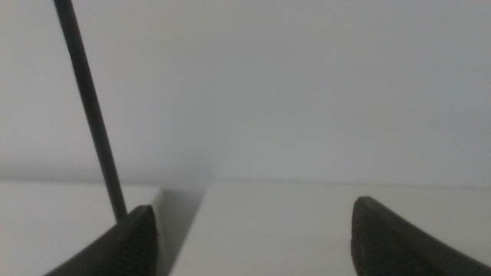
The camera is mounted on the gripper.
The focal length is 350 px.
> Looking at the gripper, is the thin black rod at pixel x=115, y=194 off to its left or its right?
Left, that's it.
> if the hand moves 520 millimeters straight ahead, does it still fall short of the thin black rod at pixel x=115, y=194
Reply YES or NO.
NO
